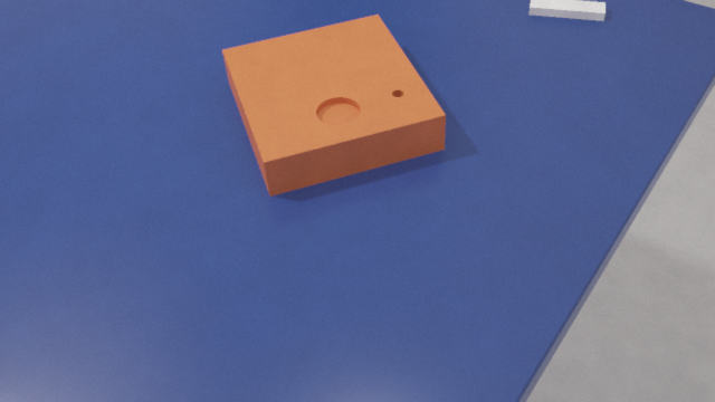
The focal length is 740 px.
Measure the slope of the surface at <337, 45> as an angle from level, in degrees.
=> 0
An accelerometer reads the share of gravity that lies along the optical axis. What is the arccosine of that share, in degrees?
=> 44
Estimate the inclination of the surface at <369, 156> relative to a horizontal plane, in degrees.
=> 90
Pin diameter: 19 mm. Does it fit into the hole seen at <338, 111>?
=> Yep
